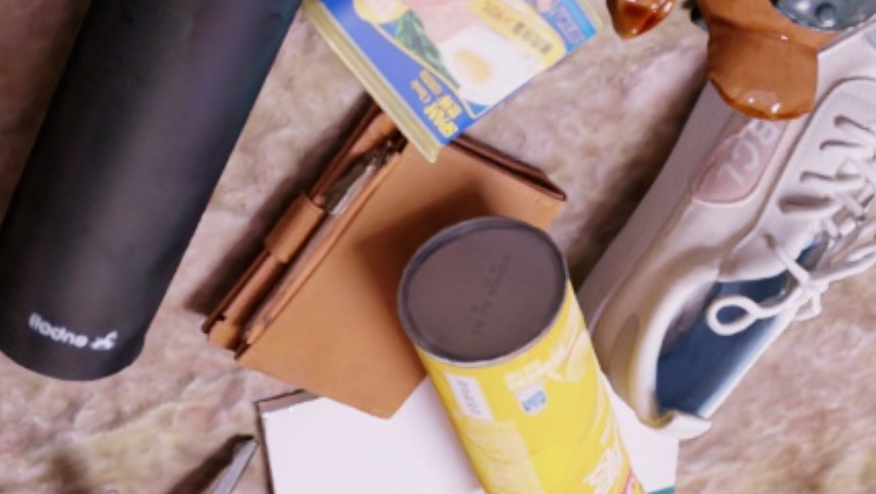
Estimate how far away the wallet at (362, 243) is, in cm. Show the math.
Opposite edges: (479, 142), (283, 384)
True size ~ 13.1 cm
Apparent size = sqrt((479 - 283)**2 + (384 - 142)**2) = 311 px
Focal length ~ 1890 px
Distance = focal length * true size / apparent size = 1890 * 13.1 / 311 = 79.6 cm
